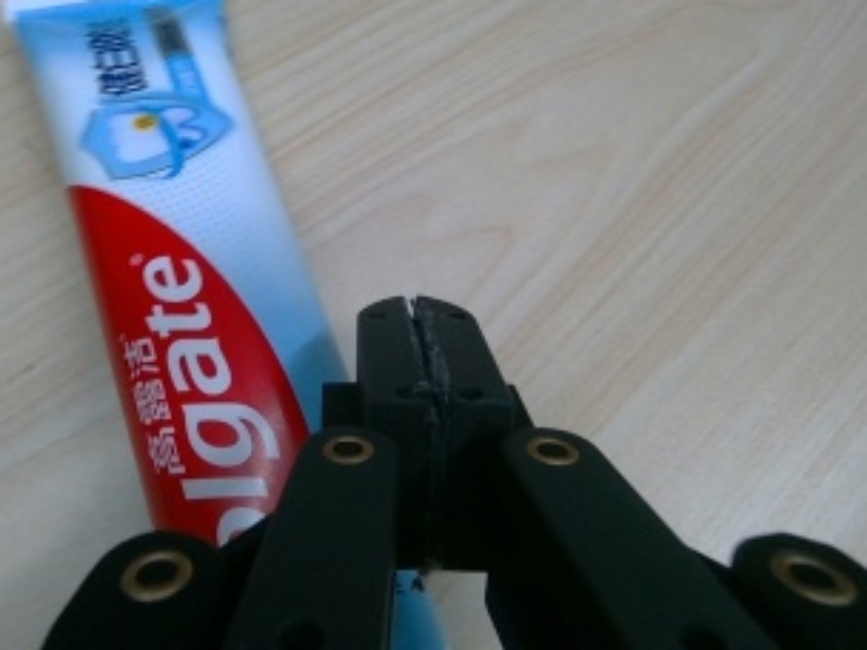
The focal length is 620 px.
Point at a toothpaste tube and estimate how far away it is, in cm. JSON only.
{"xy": [223, 354], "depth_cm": 12.0}
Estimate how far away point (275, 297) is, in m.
0.129
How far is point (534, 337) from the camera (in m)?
0.145
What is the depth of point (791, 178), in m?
0.171
